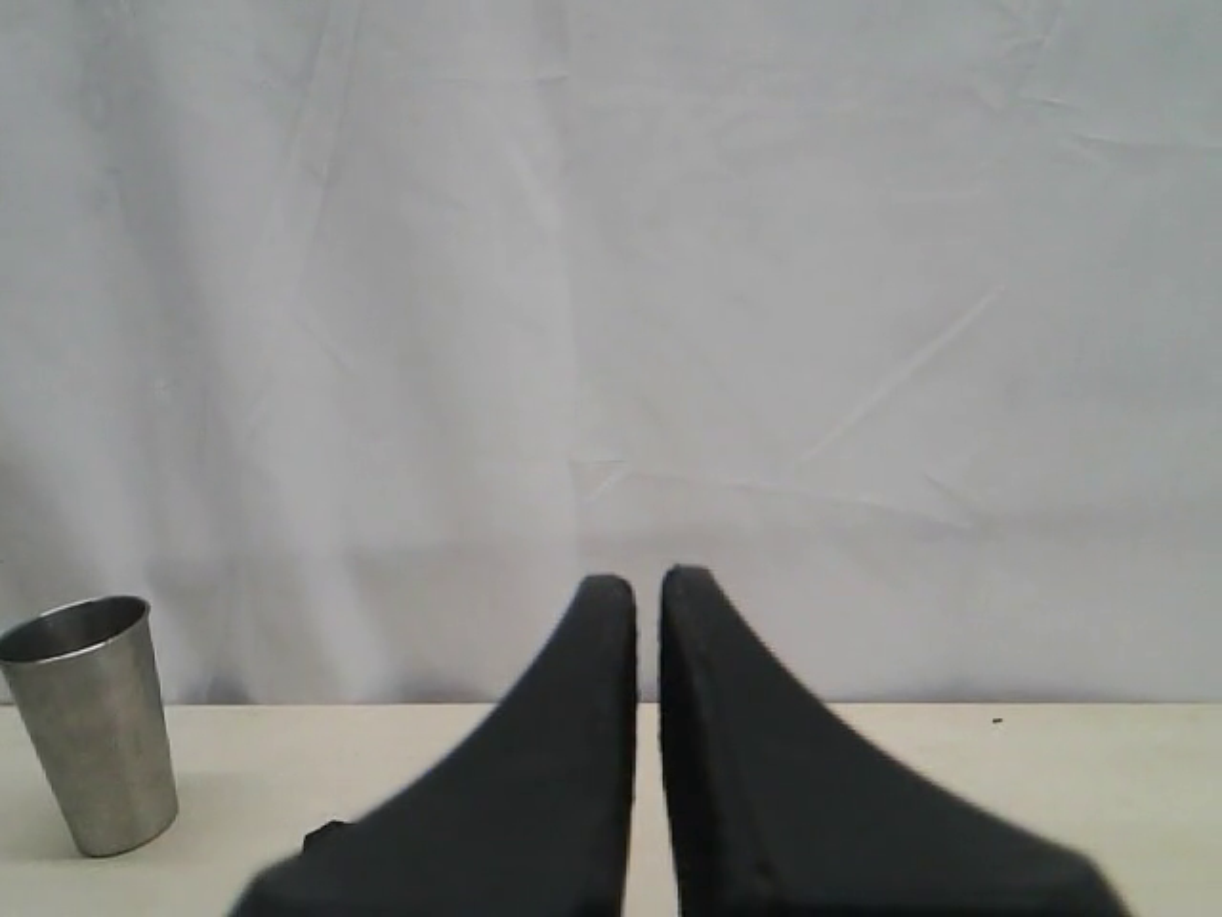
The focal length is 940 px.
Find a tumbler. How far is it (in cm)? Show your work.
Pixel: (84, 721)
Edge pixels: (70, 606), (107, 856)
Size in pixels = sqrt((107 - 70)^2 + (856 - 606)^2) = 253 px
True size ≈ 16.1 cm
Distance = focal length * true size / size in pixels = 940 * 16.1 / 253 = 59.8 cm
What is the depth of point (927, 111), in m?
0.586
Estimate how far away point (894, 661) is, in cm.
68.0
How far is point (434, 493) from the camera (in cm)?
70.2
